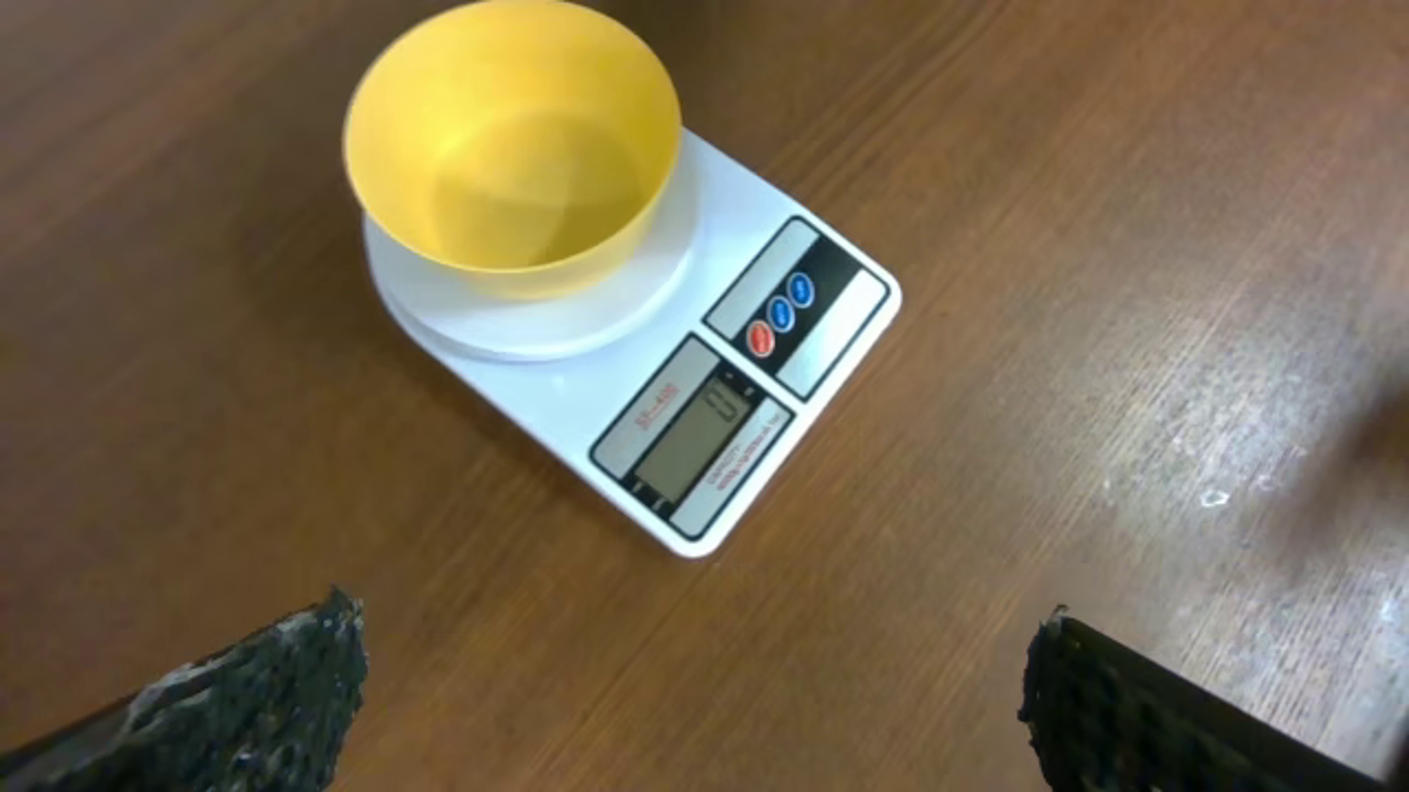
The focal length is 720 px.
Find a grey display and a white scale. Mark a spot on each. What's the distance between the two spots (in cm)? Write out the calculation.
Grey display: pixel (707, 425), depth ~ 29.1 cm
White scale: pixel (668, 375), depth ~ 29.3 cm
Difference across the image ~ 2.6 cm
Depth difference = 29.3 - 29.1 = 0.2 cm
Straight-line distance = sqrt(difference across the image**2 + depth difference**2) = sqrt(2.6**2 + 0.2**2) = 2.6 cm
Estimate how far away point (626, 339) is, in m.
0.296
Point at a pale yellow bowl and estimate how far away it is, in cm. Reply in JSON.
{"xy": [511, 135], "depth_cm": 30.5}
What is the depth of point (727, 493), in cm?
28.4
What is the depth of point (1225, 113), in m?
0.369
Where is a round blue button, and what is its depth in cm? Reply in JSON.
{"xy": [800, 284], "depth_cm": 31.0}
